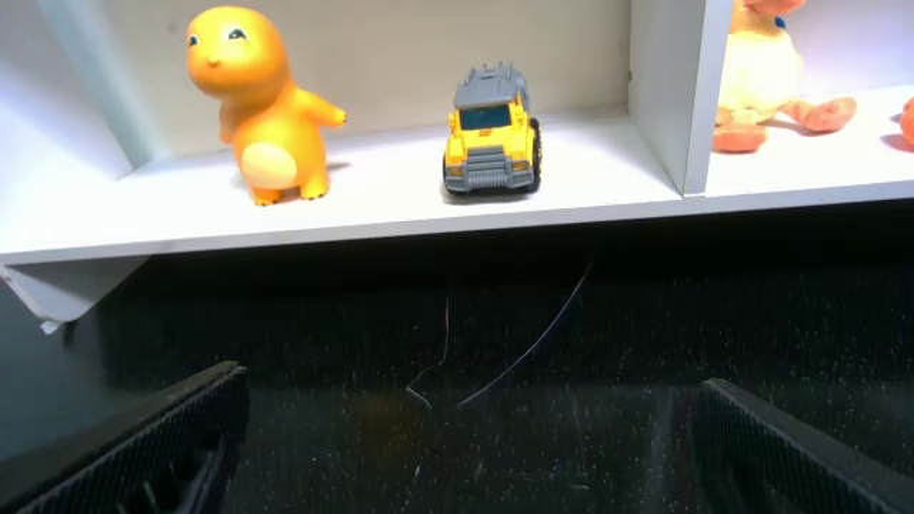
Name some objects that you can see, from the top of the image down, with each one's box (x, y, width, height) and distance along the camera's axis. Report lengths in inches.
1. yellow plush toy: [714, 0, 143, 153], 12.0 in
2. orange dinosaur figurine: [187, 7, 159, 199], 11.2 in
3. yellow toy truck: [443, 63, 98, 133], 11.2 in

